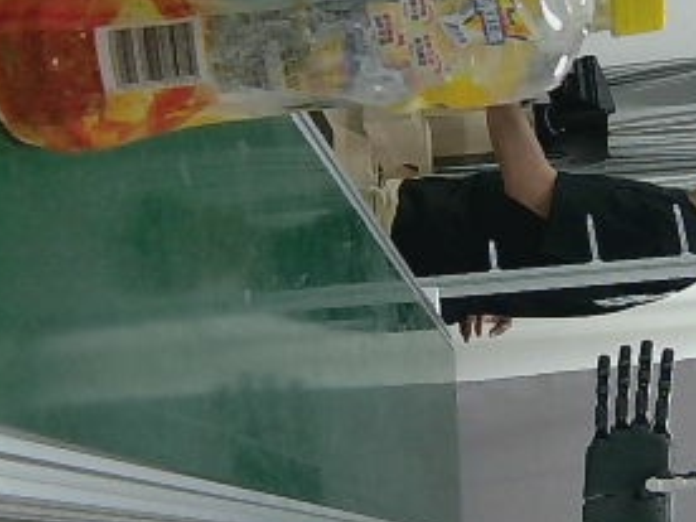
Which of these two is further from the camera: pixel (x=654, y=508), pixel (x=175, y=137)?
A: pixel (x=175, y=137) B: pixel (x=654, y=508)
B
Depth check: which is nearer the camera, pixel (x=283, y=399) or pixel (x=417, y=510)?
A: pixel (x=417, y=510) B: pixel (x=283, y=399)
B
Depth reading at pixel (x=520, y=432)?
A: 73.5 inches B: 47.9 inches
A
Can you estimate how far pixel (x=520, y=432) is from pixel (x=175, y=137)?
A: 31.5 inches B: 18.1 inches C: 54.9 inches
C
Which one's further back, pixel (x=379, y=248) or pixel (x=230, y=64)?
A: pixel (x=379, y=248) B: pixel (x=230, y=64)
A
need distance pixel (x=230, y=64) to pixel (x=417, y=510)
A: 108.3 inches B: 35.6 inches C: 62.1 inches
B
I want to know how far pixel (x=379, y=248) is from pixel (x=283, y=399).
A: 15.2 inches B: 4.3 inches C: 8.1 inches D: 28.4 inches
A
